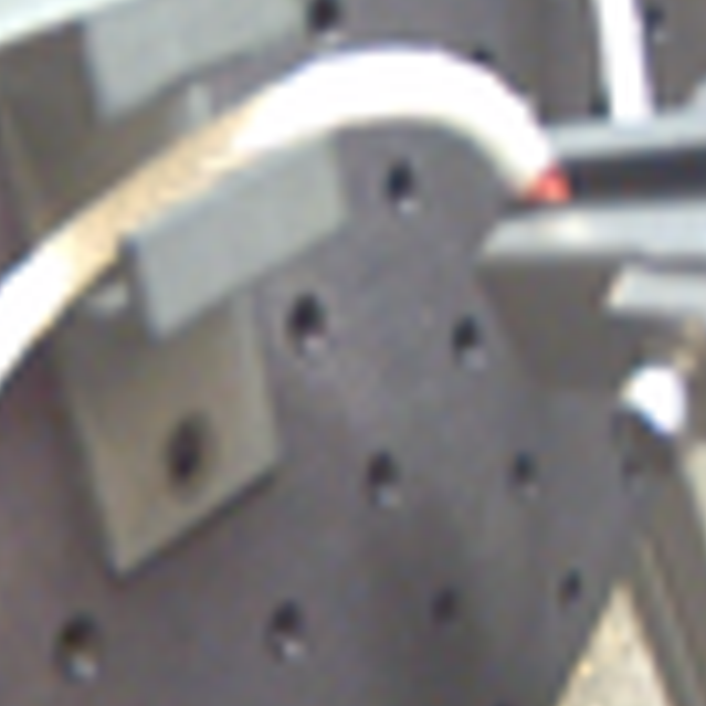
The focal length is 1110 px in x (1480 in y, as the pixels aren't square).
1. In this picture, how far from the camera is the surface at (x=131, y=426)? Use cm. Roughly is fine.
14 centimetres
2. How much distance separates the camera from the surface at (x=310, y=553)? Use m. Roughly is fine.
0.17 metres
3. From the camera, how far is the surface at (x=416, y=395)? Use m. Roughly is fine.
0.18 metres
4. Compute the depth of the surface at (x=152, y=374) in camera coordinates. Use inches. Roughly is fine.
6 inches
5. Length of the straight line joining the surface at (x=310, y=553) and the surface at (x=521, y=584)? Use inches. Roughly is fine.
2 inches
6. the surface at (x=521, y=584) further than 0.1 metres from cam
yes
